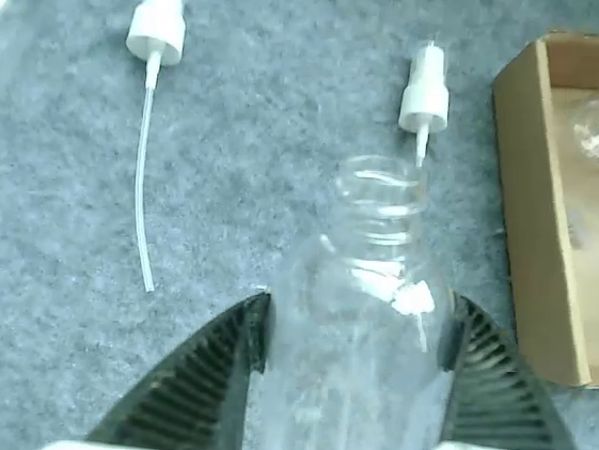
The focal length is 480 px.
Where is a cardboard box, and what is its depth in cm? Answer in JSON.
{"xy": [523, 175], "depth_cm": 22.5}
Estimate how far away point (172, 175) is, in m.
0.22
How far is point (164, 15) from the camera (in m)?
0.21
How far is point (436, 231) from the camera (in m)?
0.24
